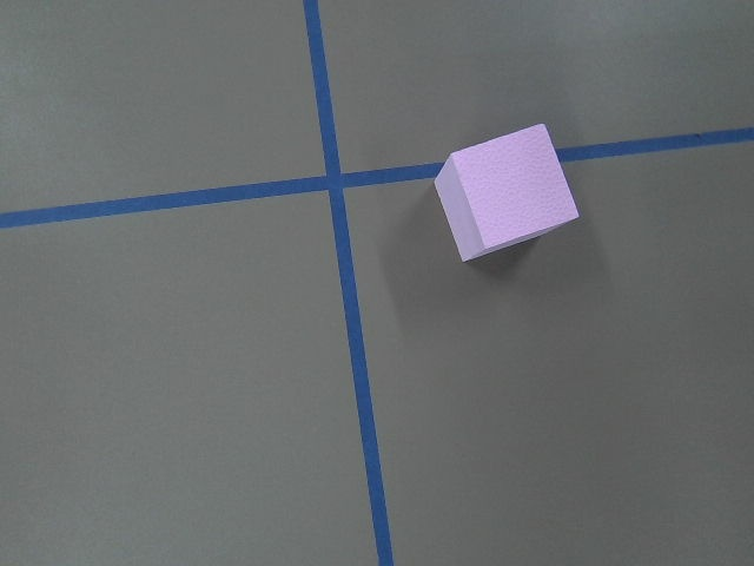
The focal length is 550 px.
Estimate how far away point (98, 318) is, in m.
0.358
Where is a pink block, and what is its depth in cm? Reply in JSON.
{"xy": [503, 191], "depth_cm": 31.6}
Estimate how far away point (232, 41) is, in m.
0.375
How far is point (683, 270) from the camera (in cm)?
38.7
